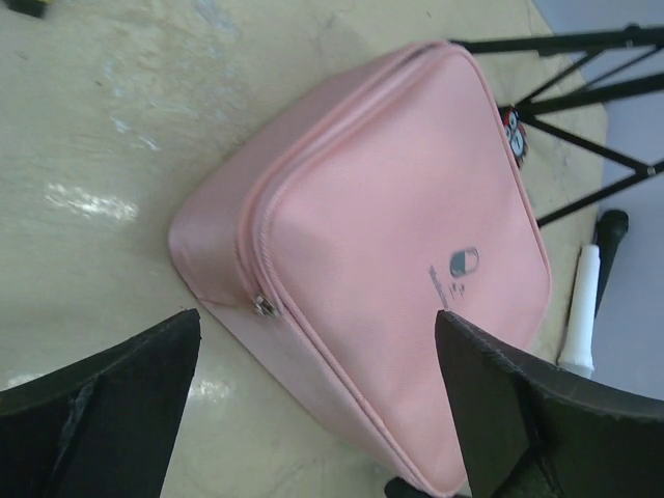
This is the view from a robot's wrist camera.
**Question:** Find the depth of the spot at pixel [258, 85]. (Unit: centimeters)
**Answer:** about 27.5 cm

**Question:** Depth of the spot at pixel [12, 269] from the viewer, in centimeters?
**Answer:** about 19.1 cm

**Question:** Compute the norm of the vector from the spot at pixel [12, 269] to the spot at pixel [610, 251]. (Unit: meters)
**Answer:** about 0.815 m

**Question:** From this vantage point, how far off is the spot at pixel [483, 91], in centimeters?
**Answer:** about 28.9 cm

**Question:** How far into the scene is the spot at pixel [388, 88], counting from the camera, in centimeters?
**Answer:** about 22.6 cm

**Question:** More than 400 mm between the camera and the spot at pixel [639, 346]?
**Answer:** yes

